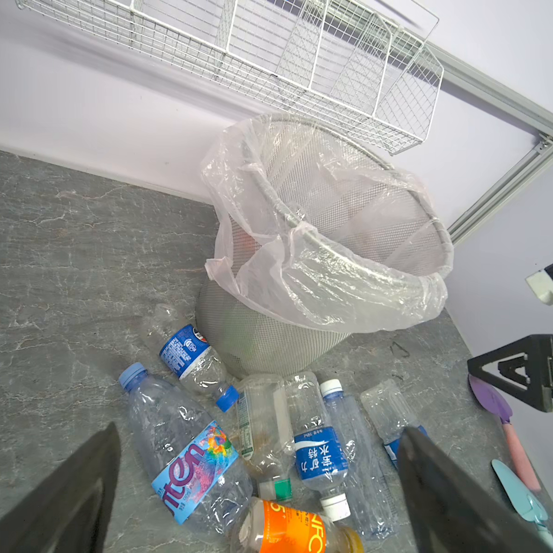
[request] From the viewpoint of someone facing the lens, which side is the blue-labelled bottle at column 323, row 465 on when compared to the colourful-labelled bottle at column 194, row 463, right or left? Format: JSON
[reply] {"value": "left"}
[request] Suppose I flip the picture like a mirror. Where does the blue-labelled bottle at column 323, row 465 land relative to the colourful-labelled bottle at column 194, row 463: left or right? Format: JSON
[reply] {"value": "left"}
